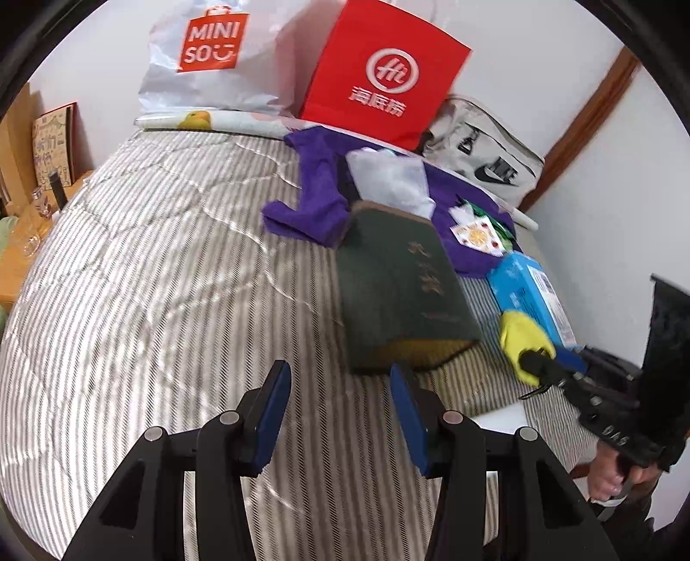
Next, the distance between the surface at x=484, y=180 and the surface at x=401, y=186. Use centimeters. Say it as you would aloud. Thirty-two centimetres
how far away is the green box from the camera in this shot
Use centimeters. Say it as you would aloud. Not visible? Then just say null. Sixteen centimetres
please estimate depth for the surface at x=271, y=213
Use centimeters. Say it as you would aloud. Twenty-one centimetres
